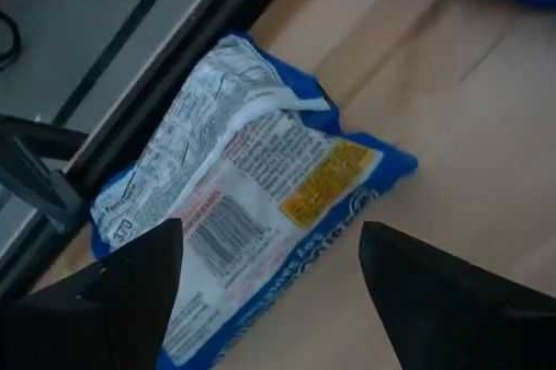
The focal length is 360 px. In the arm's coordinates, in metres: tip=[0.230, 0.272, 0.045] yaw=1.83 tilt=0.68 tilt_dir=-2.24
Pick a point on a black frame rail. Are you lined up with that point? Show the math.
Black frame rail: pixel (158, 99)
Spot straight below the gripper: (300, 238)
Error right in the picture ≈ -0.072 m
Error up in the picture ≈ 0.069 m
Picture right, in the arm's axes = (cos(yaw), sin(yaw)) = (cos(1.83), sin(1.83)) = (-0.256, 0.967)
Picture up, in the arm's axes = (-sin(yaw), cos(yaw)) = (-0.967, -0.256)
Move = error right × picture right + error up × picture up = -0.072 × (-0.256, 0.967) + 0.069 × (-0.967, -0.256) = (-0.048, -0.087) m
Goal = tip + move = (0.230, 0.272) + (-0.048, -0.087) = (0.182, 0.185) m
Distance to move = √((-0.048)² + (-0.087)²) = 0.099 m
Lined up (within 0.02 m)? 0.099 ≥ 0.02, so no
